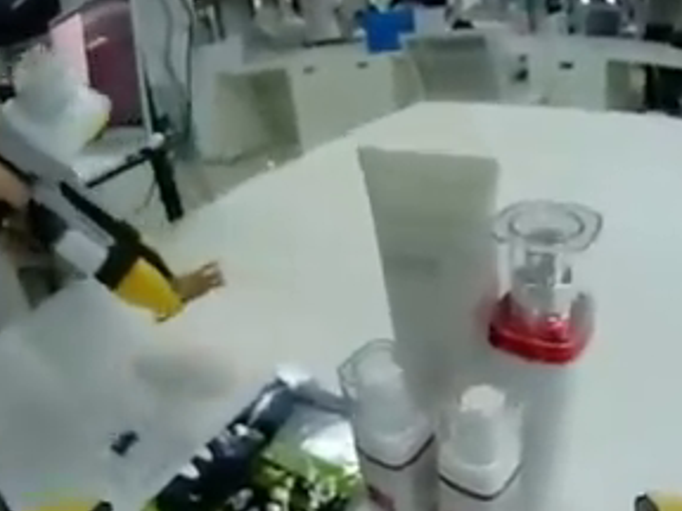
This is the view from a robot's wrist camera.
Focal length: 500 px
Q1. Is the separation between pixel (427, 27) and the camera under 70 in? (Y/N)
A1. N

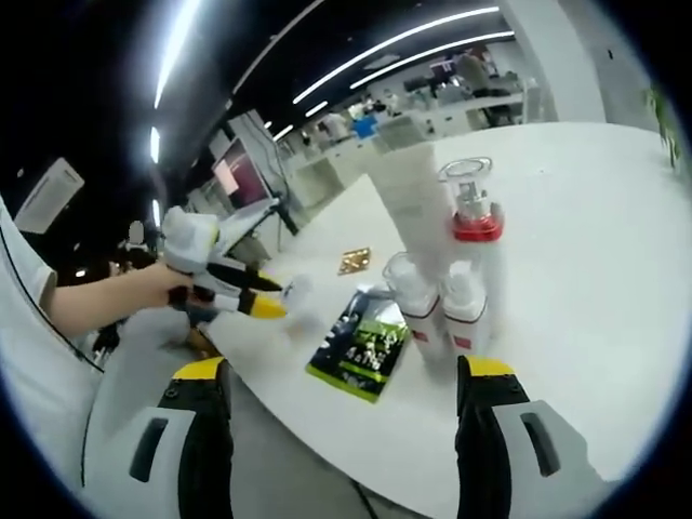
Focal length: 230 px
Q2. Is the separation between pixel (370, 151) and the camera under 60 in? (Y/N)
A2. N

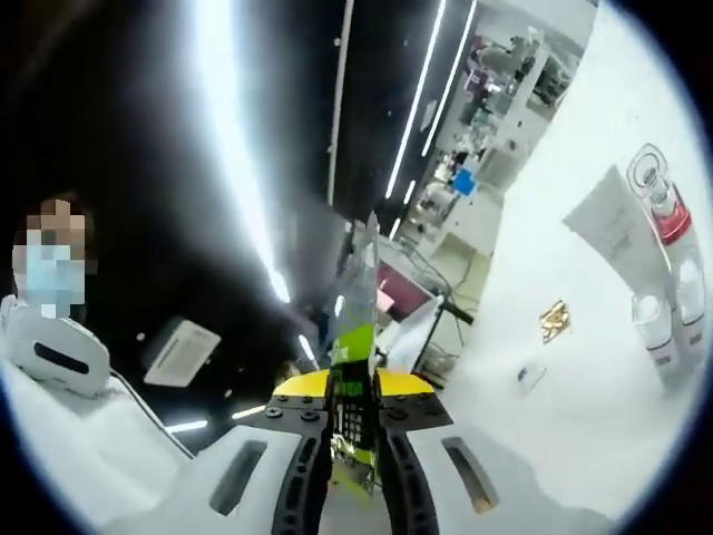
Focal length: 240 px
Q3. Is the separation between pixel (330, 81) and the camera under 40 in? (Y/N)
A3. N

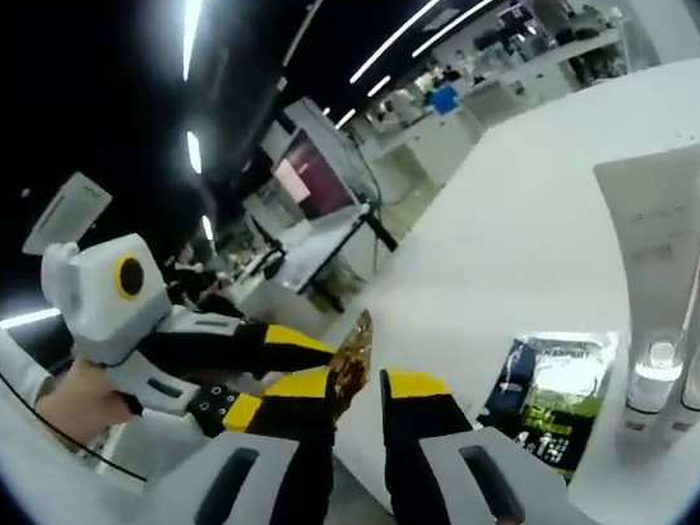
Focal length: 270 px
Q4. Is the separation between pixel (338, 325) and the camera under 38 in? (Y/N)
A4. Y

